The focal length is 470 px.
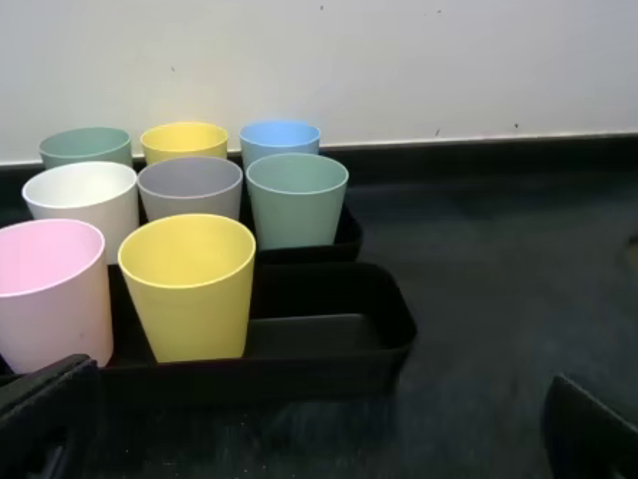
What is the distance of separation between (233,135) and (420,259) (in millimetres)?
225

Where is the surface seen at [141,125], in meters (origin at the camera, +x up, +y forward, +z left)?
(0.111, 0.450, 0.174)

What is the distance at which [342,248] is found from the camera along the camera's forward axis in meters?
0.342

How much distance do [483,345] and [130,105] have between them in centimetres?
37.3

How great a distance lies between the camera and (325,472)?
0.238 meters

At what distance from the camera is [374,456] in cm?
24.7

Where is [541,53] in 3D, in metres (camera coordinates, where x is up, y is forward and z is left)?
(0.203, 0.523, -0.243)

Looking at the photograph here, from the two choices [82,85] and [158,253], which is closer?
[158,253]

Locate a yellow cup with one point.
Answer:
[190, 284]

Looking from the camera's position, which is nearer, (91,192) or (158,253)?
(158,253)

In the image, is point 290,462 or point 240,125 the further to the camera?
point 240,125

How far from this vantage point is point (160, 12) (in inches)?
15.78

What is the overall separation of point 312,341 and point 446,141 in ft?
1.070

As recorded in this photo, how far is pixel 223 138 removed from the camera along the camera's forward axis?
1.435ft

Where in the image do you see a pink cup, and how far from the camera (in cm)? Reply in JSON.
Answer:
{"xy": [36, 291], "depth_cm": 22.1}

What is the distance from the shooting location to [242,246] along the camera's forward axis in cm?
27.0

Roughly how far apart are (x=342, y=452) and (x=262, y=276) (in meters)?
0.127

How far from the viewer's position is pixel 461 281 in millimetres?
390

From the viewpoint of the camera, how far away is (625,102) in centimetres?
58.8
